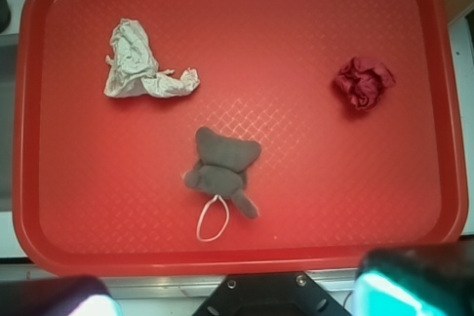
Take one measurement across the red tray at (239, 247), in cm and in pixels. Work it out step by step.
True size ≈ 40.5 cm
Edges: (15, 121), (457, 104)
Size in pixels = √((457 − 15)² + (121 − 104)²) = 442 px
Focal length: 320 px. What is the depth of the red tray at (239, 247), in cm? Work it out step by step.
Depth = focal length × true size ÷ size in pixels = 320 × 40.5 ÷ 442 = 29.3 cm
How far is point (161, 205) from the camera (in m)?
0.288
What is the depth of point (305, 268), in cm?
27.7
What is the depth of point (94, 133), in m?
0.291
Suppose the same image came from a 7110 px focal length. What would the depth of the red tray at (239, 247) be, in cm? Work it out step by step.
Depth = focal length × true size ÷ size in pixels = 7110 × 40.5 ÷ 442 = 651.5 cm
